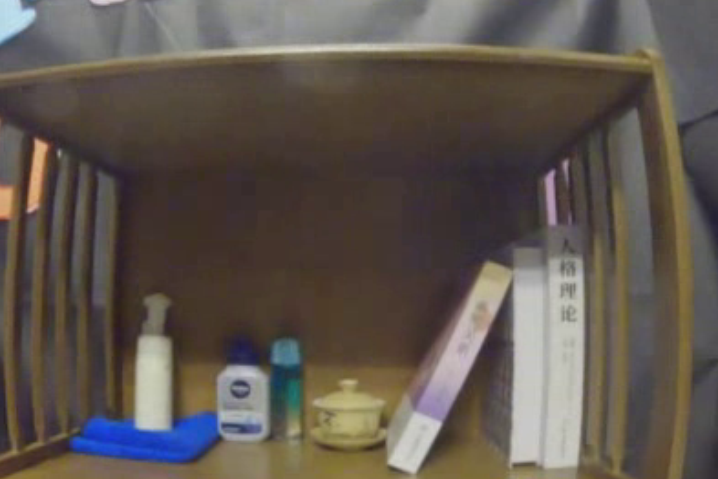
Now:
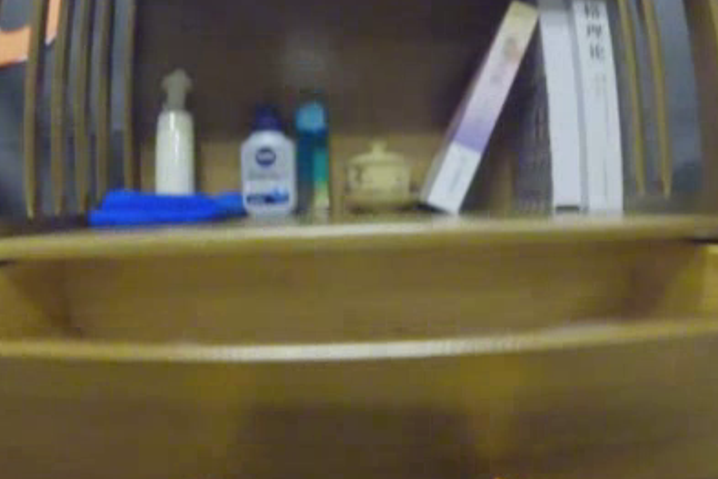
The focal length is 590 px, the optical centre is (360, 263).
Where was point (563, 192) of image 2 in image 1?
[522, 449]
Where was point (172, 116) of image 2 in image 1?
[151, 339]
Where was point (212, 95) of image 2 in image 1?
[192, 314]
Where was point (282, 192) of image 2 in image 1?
[255, 423]
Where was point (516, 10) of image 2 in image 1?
[489, 271]
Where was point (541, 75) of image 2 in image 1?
[511, 334]
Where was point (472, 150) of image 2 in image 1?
[434, 418]
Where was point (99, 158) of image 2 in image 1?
[80, 377]
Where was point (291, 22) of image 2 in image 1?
[270, 241]
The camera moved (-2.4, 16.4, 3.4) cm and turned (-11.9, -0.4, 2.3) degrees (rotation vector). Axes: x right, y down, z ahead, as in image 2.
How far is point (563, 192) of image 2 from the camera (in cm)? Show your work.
In image 1: (522, 449)
Lens distortion: too large to triangulate
Estimated depth ≈ 52.7 cm
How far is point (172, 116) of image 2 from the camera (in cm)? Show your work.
In image 1: (151, 339)
Lens distortion: too large to triangulate
Estimated depth ≈ 64.0 cm
